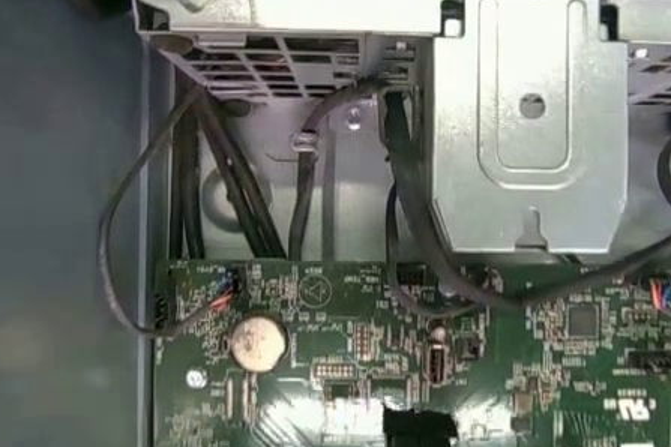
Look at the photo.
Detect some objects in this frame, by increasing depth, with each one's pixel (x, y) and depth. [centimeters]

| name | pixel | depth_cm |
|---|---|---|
| silver coin cell battery | [258, 342] | 21.9 |
| black cable | [401, 296] | 22.4 |
| black cable | [176, 239] | 23.5 |
| black cable | [252, 213] | 23.6 |
| black cable | [306, 161] | 24.0 |

